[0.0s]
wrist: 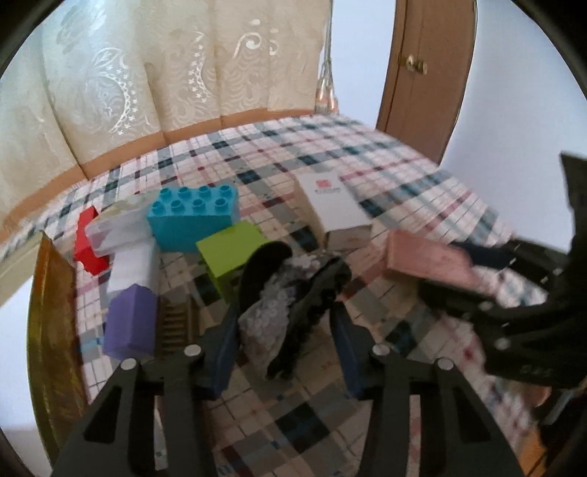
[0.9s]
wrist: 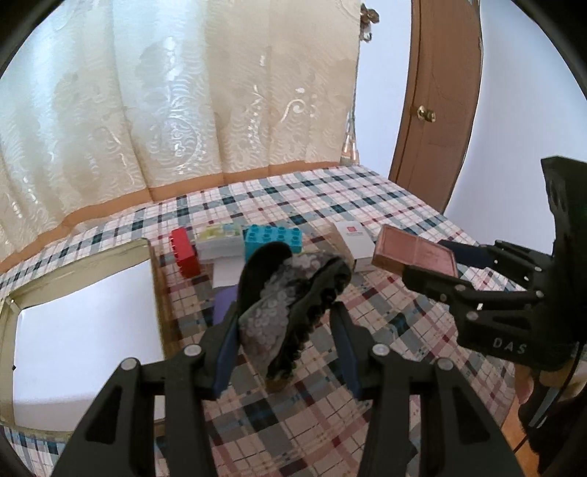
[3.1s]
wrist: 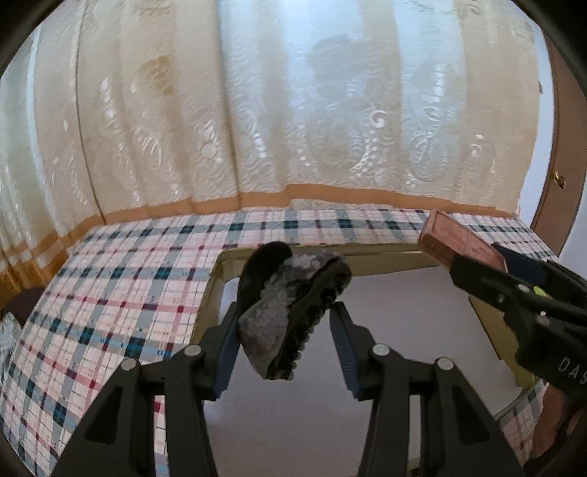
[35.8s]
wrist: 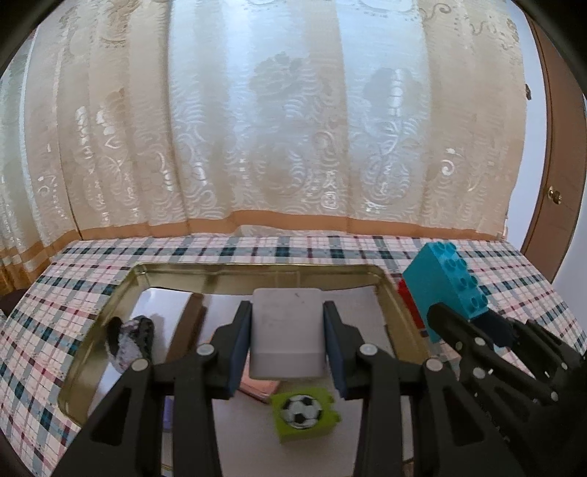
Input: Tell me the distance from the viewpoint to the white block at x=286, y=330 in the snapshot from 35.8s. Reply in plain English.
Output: The camera is separated from the white block at x=286, y=330 in the snapshot from 35.8s by 0.102 metres.
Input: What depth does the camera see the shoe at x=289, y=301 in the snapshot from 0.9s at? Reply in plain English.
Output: The shoe at x=289, y=301 in the snapshot from 0.9s has a depth from the camera of 0.102 metres.
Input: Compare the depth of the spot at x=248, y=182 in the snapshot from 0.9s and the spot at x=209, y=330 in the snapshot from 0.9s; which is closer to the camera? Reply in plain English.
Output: Of the two, the spot at x=248, y=182 in the snapshot from 0.9s and the spot at x=209, y=330 in the snapshot from 0.9s, the one nearest the camera is the spot at x=209, y=330 in the snapshot from 0.9s.
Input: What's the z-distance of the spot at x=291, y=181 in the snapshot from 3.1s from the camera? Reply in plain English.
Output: The camera is separated from the spot at x=291, y=181 in the snapshot from 3.1s by 0.374 metres.
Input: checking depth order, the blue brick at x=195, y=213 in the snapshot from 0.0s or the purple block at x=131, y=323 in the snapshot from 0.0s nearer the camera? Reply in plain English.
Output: Between the blue brick at x=195, y=213 in the snapshot from 0.0s and the purple block at x=131, y=323 in the snapshot from 0.0s, the lens is nearest to the purple block.
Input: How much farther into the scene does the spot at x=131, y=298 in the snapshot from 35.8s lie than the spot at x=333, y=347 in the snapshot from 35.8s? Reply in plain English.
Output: From the camera, the spot at x=131, y=298 in the snapshot from 35.8s is more distant than the spot at x=333, y=347 in the snapshot from 35.8s by 0.122 metres.
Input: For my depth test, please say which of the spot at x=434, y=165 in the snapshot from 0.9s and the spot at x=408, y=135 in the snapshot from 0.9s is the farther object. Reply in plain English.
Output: Of the pair the spot at x=434, y=165 in the snapshot from 0.9s and the spot at x=408, y=135 in the snapshot from 0.9s, the one farther out is the spot at x=434, y=165 in the snapshot from 0.9s.
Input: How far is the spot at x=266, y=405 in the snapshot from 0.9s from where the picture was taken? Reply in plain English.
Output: The spot at x=266, y=405 in the snapshot from 0.9s has a depth from the camera of 0.150 metres.
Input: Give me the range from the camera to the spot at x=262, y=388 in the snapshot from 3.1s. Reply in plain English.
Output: The spot at x=262, y=388 in the snapshot from 3.1s is at a depth of 0.145 metres.
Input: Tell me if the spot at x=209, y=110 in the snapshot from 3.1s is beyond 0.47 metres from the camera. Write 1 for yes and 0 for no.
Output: 0
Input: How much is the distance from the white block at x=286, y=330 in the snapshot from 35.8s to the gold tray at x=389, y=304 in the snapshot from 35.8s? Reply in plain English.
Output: The straight-line distance between the white block at x=286, y=330 in the snapshot from 35.8s and the gold tray at x=389, y=304 in the snapshot from 35.8s is 0.151 metres.
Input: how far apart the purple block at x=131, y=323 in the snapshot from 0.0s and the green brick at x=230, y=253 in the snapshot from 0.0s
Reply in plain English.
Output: Going straight from the purple block at x=131, y=323 in the snapshot from 0.0s to the green brick at x=230, y=253 in the snapshot from 0.0s covers 0.069 metres.
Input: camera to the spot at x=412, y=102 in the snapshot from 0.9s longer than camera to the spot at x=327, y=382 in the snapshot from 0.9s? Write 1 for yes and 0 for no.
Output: 1
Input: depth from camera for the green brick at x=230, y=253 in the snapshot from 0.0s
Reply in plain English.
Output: The green brick at x=230, y=253 in the snapshot from 0.0s appears at a camera distance of 0.128 metres.
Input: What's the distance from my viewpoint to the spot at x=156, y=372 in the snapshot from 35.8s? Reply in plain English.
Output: The estimated depth of the spot at x=156, y=372 in the snapshot from 35.8s from the camera is 0.064 metres.
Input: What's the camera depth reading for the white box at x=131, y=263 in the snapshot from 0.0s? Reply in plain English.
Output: The white box at x=131, y=263 in the snapshot from 0.0s appears at a camera distance of 0.130 metres.
